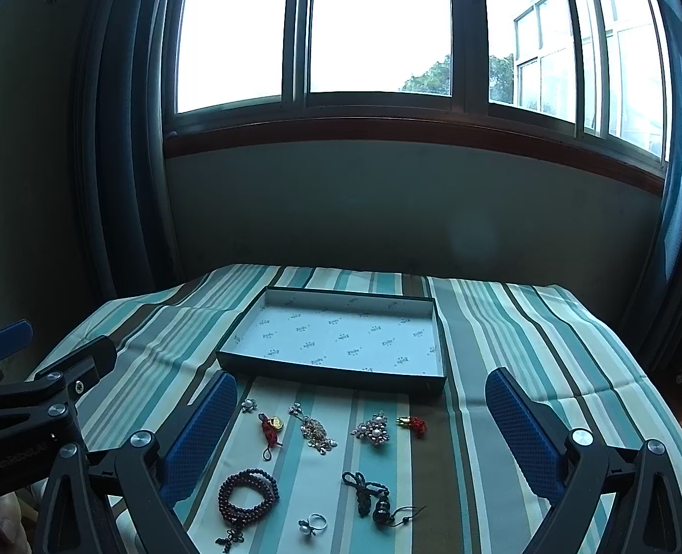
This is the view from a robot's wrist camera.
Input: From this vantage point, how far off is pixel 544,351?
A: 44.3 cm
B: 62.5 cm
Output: A
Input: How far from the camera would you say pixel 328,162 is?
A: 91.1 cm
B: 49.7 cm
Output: A
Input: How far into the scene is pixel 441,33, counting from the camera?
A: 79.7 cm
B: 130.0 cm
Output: A
